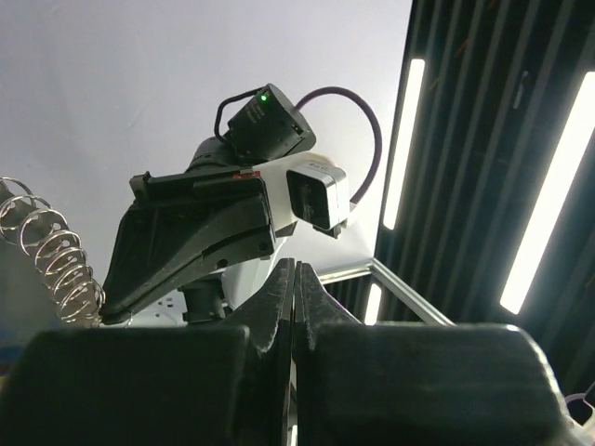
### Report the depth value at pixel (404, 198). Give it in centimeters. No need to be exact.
The camera is 256 cm from pixel (404, 198).

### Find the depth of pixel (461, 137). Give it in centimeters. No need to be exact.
Depth: 205 cm.

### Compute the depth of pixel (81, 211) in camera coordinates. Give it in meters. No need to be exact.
Estimated at 0.71 m.

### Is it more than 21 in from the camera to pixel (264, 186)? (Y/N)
N

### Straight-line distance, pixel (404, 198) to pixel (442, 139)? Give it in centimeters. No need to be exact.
Best guess: 51 cm.

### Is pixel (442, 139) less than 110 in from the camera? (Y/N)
Y

